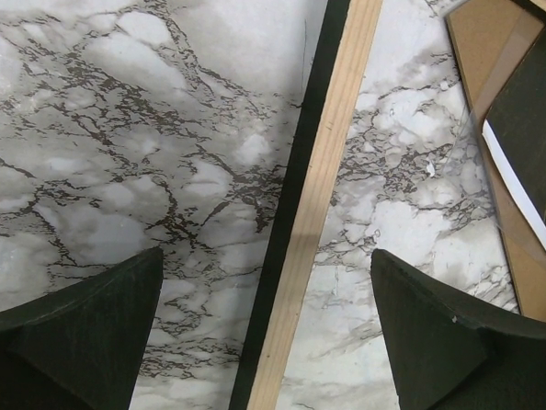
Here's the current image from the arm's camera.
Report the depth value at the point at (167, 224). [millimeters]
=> 153 mm.
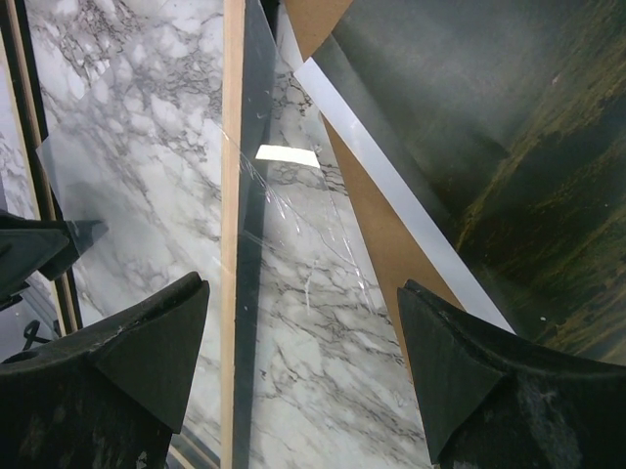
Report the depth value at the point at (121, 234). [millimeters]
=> 369 mm.
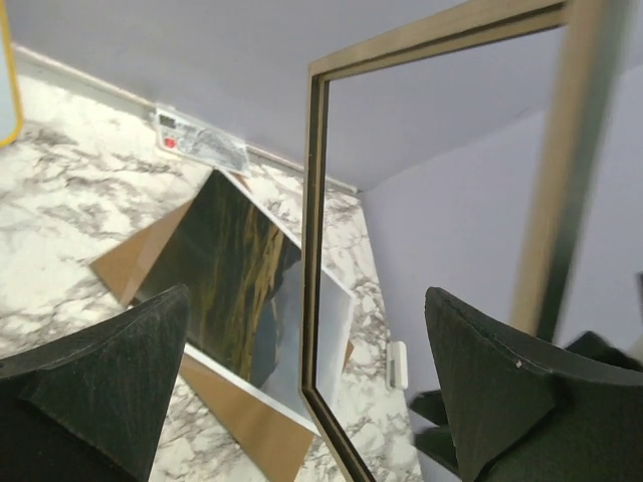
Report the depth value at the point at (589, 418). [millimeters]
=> 58 mm.
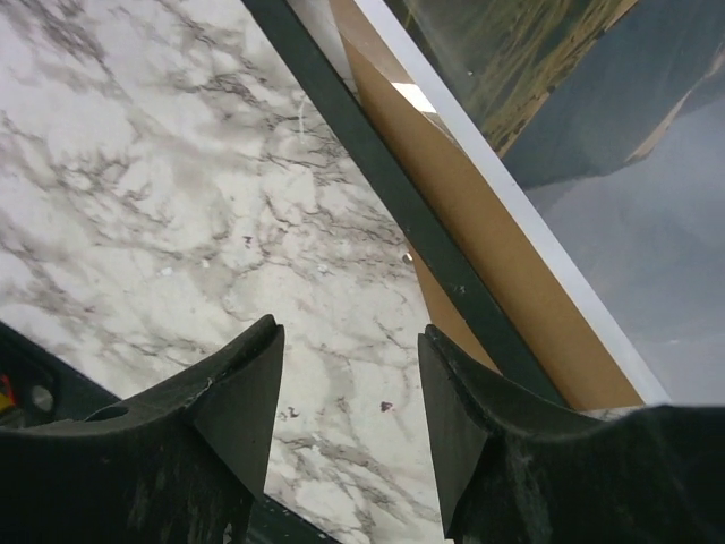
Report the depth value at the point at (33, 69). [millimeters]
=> 356 mm.
